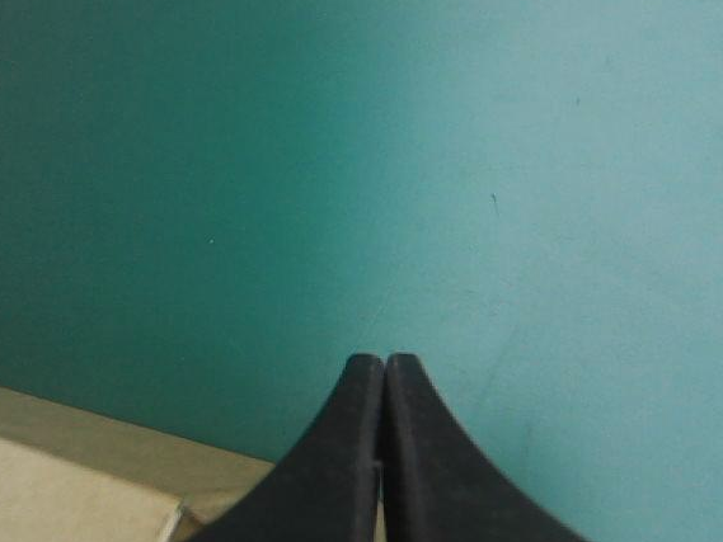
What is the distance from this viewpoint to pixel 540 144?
409 millimetres

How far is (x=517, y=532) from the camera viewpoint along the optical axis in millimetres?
67

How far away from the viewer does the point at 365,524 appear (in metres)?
0.07

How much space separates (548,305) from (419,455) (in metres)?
0.32

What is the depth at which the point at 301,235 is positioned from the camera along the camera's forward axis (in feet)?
1.42

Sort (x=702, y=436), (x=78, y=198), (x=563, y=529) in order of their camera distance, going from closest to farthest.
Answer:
1. (x=563, y=529)
2. (x=702, y=436)
3. (x=78, y=198)

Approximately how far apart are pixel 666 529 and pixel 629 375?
81mm

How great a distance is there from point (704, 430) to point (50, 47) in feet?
1.80

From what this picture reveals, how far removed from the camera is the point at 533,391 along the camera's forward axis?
14.69 inches

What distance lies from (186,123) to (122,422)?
218 mm

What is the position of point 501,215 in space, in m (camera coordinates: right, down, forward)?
(0.091, -0.036, 0.404)

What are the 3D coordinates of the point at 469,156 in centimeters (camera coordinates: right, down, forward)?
(7.3, -7.7, 41.9)

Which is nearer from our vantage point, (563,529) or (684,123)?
(563,529)

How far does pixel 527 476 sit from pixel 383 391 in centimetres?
29.2

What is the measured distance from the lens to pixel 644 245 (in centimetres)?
37.8

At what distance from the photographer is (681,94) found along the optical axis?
39.5 centimetres

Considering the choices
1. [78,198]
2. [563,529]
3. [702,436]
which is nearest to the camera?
[563,529]

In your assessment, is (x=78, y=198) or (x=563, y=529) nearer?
(x=563, y=529)

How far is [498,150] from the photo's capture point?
0.41m

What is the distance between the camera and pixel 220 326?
429 millimetres

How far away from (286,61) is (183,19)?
0.332 feet

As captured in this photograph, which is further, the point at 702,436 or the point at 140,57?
the point at 140,57

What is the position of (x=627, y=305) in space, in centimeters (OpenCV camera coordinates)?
(15.7, 2.0, 37.2)
